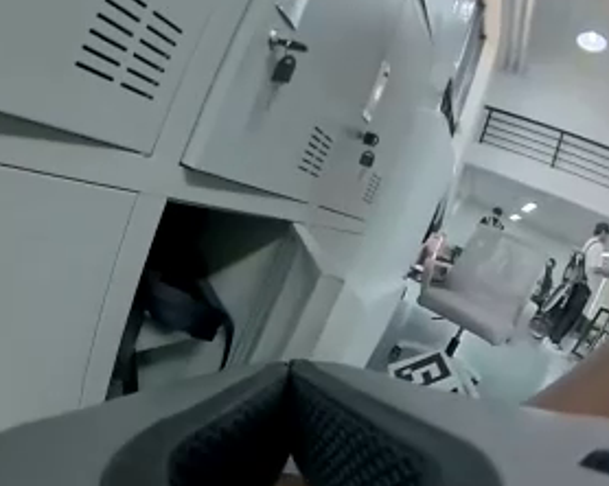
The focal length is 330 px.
distance from the surface at [156, 31] to the open locker at [215, 314] (centimeters):
34.8
depth of the open locker at [215, 314] (centimeters):
43.8
the surface at [156, 31] range from camera (centimeters):
19.2
the surface at [104, 165] observed depth (centimeters):
21.2
measured depth of the surface at [207, 261] (centimeters):
59.5
